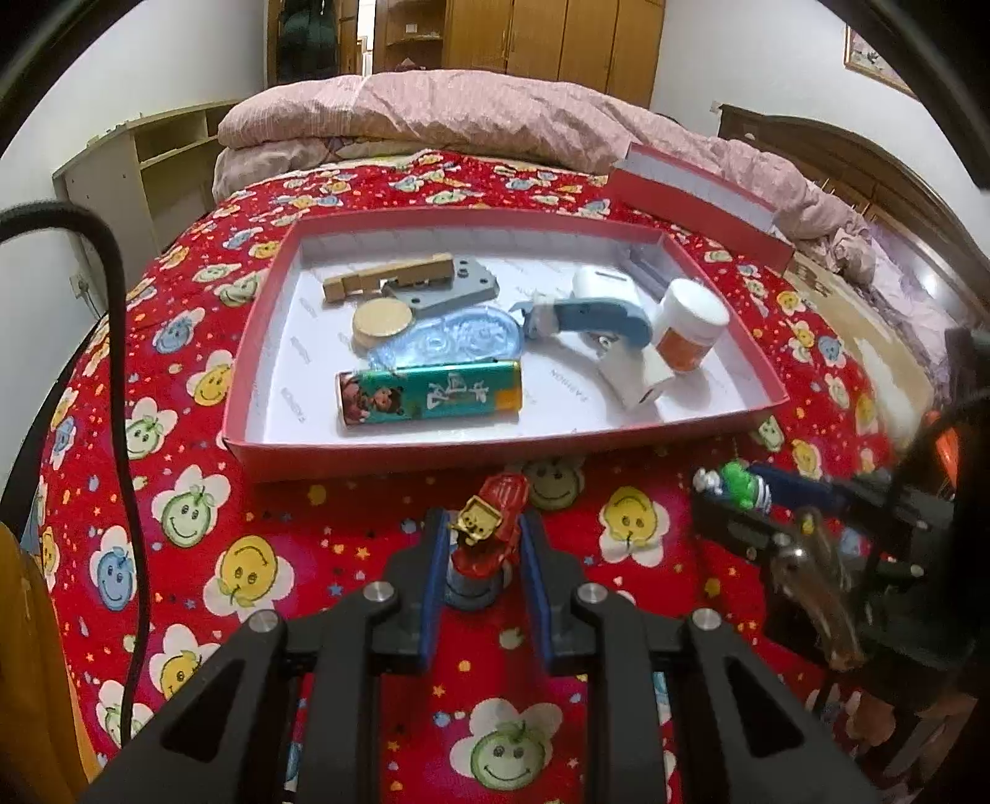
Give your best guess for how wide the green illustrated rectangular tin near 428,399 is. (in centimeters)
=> The real-world width of the green illustrated rectangular tin near 428,399 is close to 2.2 cm.
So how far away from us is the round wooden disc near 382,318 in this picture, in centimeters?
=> The camera is separated from the round wooden disc near 382,318 by 18.1 cm.
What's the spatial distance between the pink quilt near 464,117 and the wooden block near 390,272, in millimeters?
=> In the real scene, the pink quilt near 464,117 and the wooden block near 390,272 are separated by 610 mm, point to point.
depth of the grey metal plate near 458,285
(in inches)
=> The range from the camera to the grey metal plate near 458,285 is 8.3 in.
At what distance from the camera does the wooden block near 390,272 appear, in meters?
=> From the viewpoint of this photo, the wooden block near 390,272 is 0.196 m away.
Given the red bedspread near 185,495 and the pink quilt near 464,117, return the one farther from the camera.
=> Of the red bedspread near 185,495 and the pink quilt near 464,117, the more distant from the viewpoint is the pink quilt.
